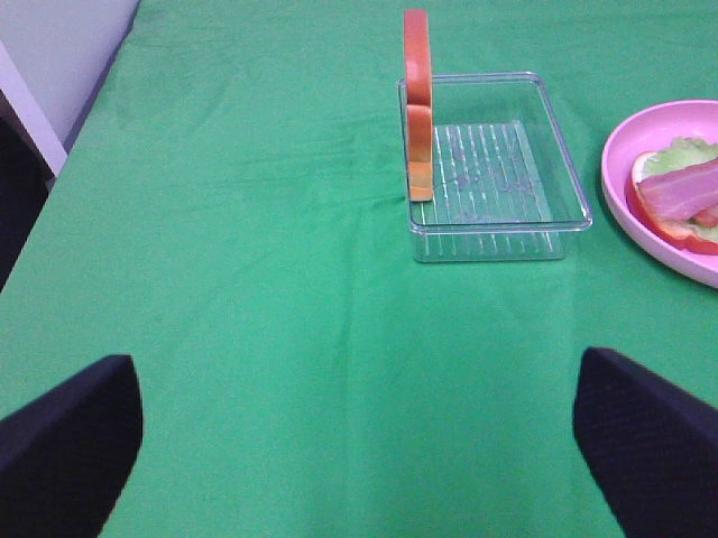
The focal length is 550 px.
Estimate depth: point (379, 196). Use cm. 49.7 cm
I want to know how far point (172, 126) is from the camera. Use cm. 57.3 cm
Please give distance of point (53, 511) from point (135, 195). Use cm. 45.8 cm
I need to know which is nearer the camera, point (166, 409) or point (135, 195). Point (166, 409)
